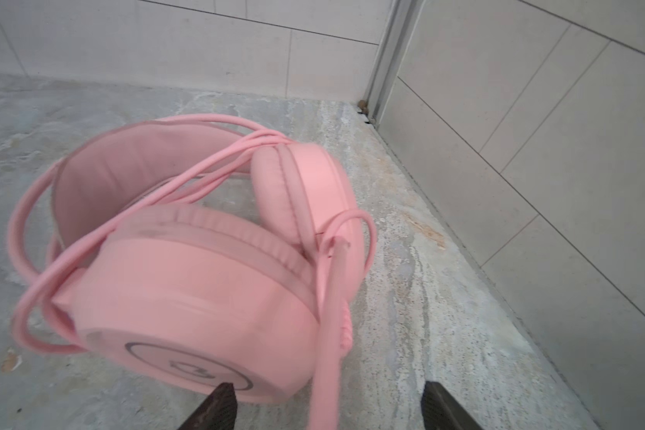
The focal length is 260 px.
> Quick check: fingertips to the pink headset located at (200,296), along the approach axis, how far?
Approx. 0.2 inches.
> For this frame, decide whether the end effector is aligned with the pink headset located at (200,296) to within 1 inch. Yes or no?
no
